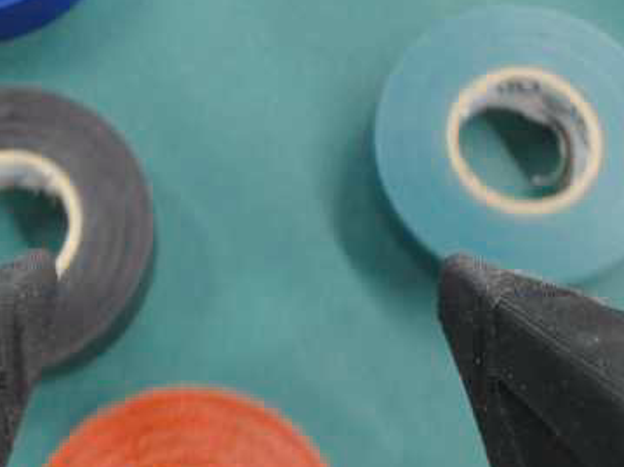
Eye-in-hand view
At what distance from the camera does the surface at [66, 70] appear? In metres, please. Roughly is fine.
Somewhere near 0.29 metres.
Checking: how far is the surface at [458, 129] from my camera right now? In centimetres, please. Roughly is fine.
Its depth is about 27 centimetres.
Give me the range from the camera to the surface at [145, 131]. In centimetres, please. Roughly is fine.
Roughly 29 centimetres from the viewpoint.
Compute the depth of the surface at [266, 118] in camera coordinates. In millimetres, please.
I'd estimate 290 millimetres.
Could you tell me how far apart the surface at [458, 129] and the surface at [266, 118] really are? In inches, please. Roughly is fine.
About 2 inches.
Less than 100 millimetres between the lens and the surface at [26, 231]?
No.
